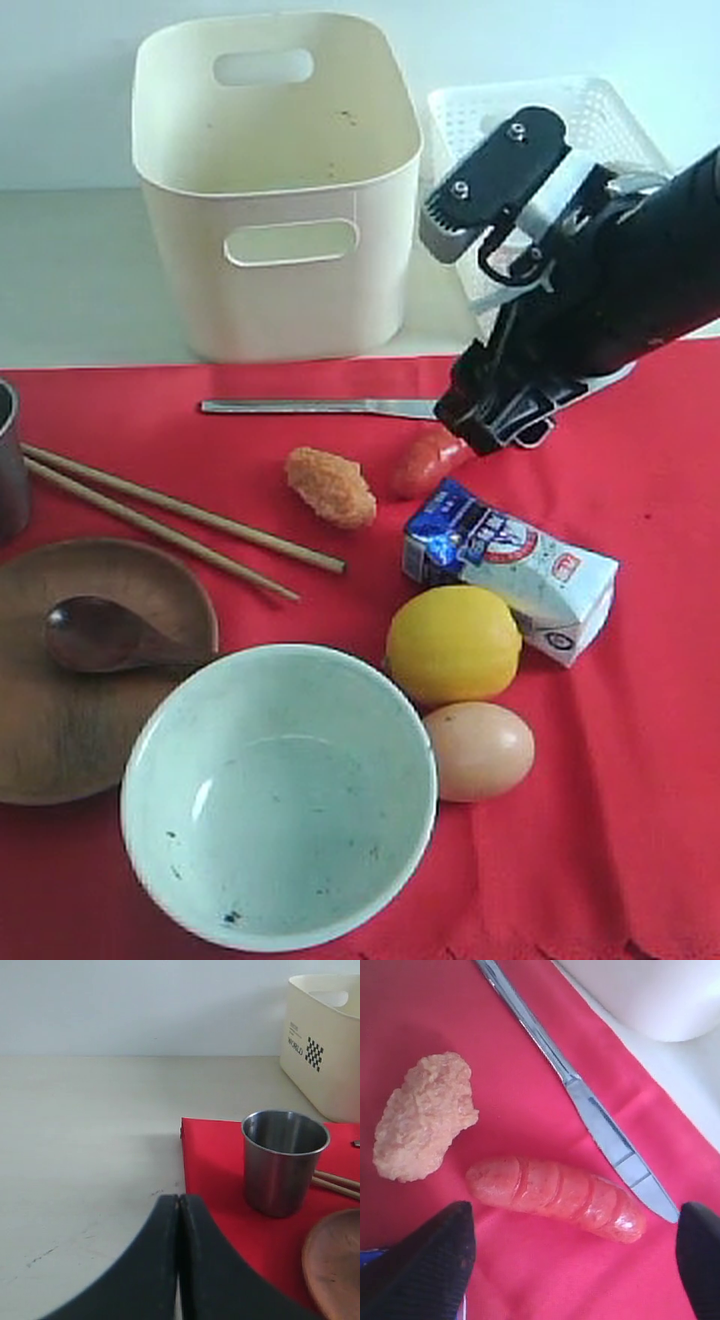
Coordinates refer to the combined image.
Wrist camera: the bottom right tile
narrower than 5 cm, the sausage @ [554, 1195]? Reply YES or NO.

YES

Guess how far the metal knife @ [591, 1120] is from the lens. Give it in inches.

The metal knife @ [591, 1120] has a depth from the camera of 8.4 in.

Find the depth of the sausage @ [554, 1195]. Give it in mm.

The sausage @ [554, 1195] lies at roughly 178 mm from the camera.

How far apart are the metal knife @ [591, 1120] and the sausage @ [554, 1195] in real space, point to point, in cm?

Measured in 3D, the distance from the metal knife @ [591, 1120] to the sausage @ [554, 1195] is 5.5 cm.

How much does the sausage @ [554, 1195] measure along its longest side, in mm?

The real-world length of the sausage @ [554, 1195] comes to approximately 94 mm.

